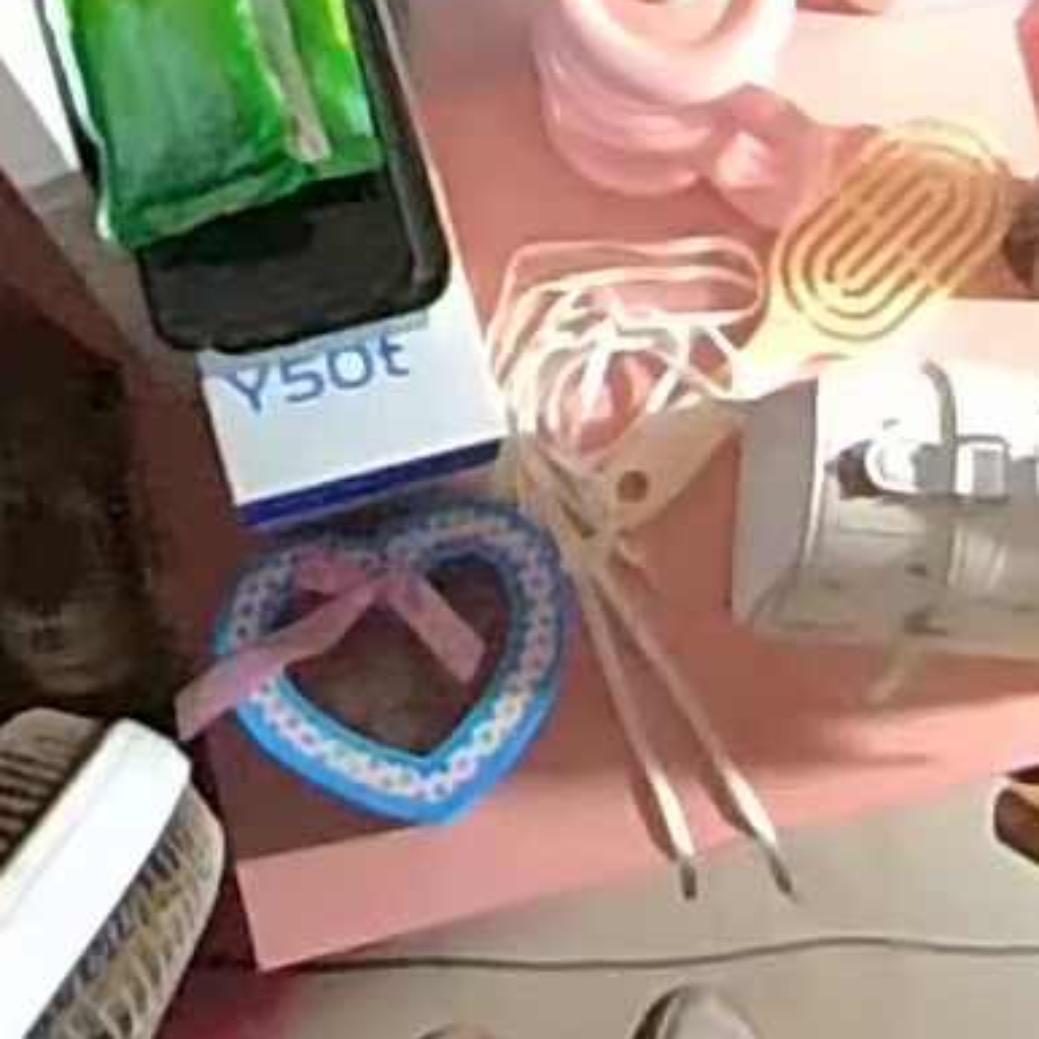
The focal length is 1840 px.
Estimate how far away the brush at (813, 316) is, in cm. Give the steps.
Edges: (987, 139), (613, 528)
True size parallel to the image plane ~ 22.7 cm
Size in the image = sqrt((987 - 613)**2 + (528 - 139)**2) = 540 px
Distance from the camera = focal length * true size / size in the image = 1840 * 22.7 / 540 = 77.3 cm
